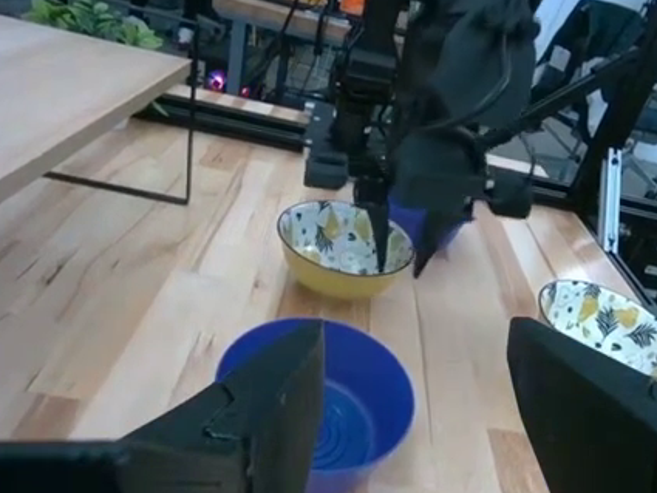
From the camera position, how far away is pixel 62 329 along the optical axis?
0.38 m

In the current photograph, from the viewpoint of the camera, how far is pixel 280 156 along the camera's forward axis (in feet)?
2.36

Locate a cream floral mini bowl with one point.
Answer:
[340, 251]

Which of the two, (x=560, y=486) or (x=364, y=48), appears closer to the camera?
(x=560, y=486)

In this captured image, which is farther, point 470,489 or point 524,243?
point 524,243

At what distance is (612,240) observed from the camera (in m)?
0.66

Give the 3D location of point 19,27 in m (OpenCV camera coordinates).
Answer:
(-0.266, -0.190, 0.462)

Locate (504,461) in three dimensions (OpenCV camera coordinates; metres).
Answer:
(0.123, 0.149, 0.333)

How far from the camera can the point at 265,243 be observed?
0.52 m

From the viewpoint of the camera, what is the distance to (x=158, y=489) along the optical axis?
1.60 inches

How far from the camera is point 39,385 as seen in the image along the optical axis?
332mm

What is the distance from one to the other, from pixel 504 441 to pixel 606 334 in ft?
0.57

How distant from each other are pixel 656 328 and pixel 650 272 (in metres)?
0.43

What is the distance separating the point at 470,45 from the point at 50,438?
337mm

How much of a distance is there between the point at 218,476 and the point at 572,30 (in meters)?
3.54

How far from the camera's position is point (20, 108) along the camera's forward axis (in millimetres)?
314

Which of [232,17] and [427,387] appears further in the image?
[232,17]

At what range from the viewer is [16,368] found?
1.119ft
